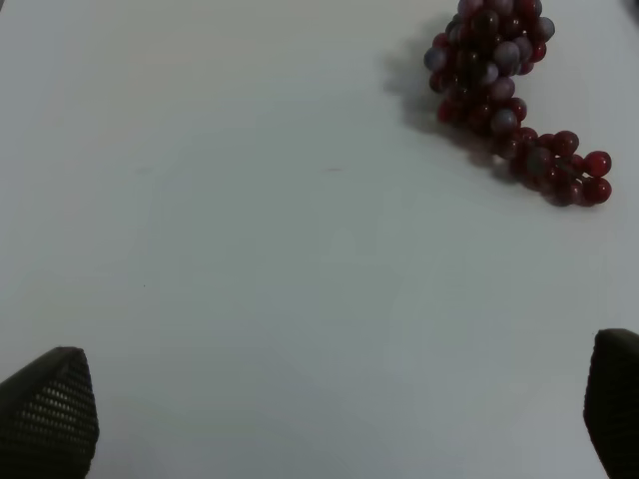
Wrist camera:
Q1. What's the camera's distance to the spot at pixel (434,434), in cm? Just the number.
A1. 35.4

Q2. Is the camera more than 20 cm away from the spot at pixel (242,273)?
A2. yes

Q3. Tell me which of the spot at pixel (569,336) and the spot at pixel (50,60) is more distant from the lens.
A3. spot at pixel (50,60)

